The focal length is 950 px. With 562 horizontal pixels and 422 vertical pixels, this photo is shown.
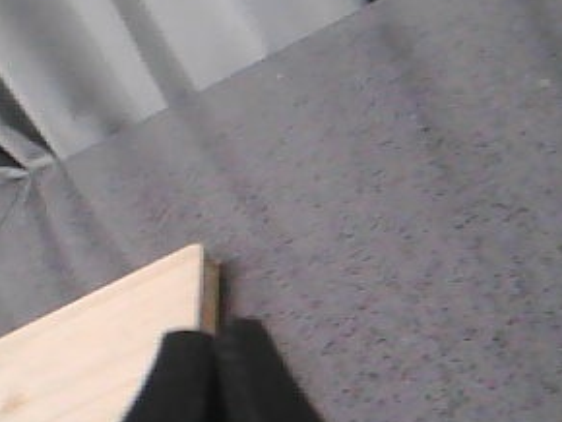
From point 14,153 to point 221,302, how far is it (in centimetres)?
40.7

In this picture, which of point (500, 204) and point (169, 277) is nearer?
point (500, 204)

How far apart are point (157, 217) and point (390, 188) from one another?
17.5 centimetres

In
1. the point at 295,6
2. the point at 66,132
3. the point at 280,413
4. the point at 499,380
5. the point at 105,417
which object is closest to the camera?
the point at 280,413

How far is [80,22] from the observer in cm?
77.4

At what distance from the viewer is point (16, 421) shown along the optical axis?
416mm

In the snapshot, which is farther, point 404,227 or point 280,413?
point 404,227

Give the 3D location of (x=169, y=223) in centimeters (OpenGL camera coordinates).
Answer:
(-6.7, -0.8, -56.5)

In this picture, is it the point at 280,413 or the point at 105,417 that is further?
the point at 105,417

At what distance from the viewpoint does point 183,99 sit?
2.530ft

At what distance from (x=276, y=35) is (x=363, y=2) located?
74 millimetres

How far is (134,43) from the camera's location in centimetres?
78.1

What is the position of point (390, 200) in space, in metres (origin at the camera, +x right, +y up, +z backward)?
(0.052, 0.005, -0.455)

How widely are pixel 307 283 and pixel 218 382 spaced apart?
33.0 centimetres

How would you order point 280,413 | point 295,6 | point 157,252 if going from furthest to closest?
point 295,6 > point 157,252 > point 280,413

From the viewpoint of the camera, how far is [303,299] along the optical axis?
419 millimetres

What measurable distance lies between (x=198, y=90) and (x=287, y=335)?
0.434 metres

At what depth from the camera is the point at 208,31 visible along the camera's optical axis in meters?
0.775

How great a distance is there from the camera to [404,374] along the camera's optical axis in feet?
1.130

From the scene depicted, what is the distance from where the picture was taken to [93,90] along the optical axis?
79.2 centimetres

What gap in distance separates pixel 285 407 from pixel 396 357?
0.265 m

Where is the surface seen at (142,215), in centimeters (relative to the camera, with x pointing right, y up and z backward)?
(-8.8, -0.3, -59.8)

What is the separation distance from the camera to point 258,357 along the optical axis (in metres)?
0.104
